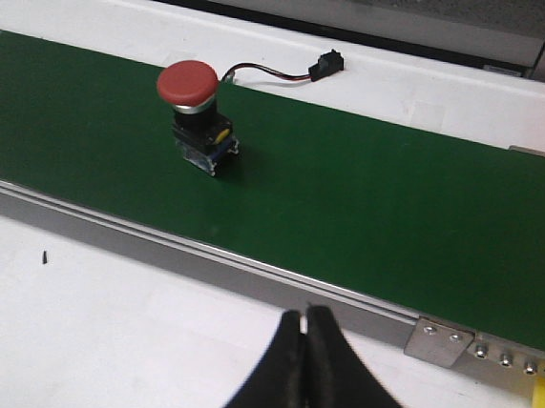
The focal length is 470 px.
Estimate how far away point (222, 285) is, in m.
0.375
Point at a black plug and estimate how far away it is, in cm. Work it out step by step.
Location: (329, 64)
Edges: (309, 72), (342, 57)
Size in pixels = sqrt((342 - 309)^2 + (72 - 57)^2) = 36 px
Real size ≈ 3.9 cm
Distance from the camera = focal length * real size / size in pixels = 470 * 3.9 / 36 = 50.9 cm
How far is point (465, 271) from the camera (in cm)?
30.0
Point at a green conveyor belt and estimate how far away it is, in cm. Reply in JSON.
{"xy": [482, 237], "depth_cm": 31.3}
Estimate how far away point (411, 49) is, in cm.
52.0
